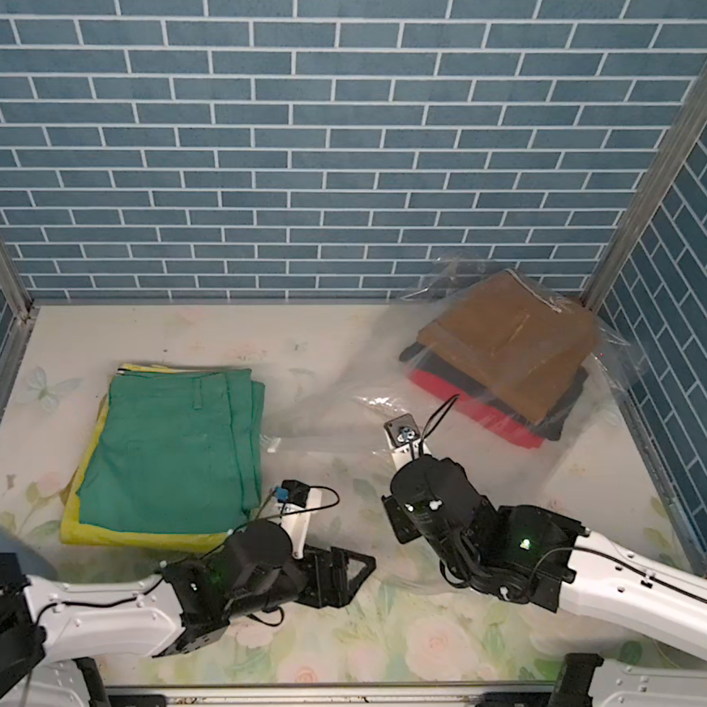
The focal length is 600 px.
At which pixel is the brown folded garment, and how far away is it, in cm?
(506, 334), 107.6 cm
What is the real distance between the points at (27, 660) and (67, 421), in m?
0.666
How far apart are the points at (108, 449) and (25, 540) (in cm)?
19.1
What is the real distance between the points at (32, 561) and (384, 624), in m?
0.523
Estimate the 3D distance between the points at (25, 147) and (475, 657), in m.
1.044
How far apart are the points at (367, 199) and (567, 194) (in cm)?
35.9
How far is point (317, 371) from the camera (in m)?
1.115
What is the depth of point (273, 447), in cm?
90.0
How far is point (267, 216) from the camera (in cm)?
110.9
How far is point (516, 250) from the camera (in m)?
1.175
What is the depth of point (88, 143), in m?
0.994
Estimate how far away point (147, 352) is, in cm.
115.5
